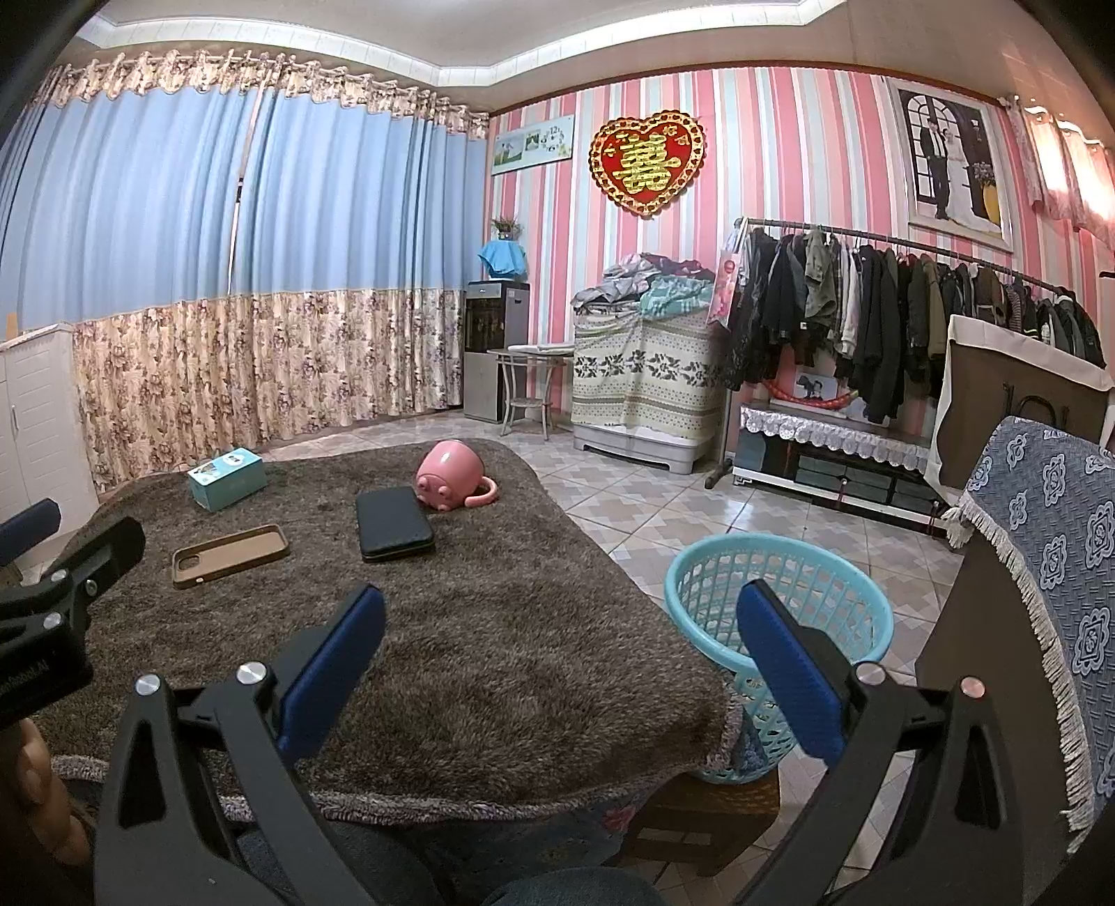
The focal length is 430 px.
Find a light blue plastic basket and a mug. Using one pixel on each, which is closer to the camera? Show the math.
Light blue plastic basket: at (819, 602), depth: about 43.2 cm
Mug: at (451, 478), depth: about 50.5 cm
Comparison: 43.2 < 50.5
Closer to the camera: light blue plastic basket
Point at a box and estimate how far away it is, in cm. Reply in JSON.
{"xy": [227, 478], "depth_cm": 46.0}
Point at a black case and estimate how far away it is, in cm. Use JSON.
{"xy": [392, 523], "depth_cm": 44.3}
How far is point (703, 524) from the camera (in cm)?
161.8
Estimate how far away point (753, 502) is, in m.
1.837
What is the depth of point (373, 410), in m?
2.776
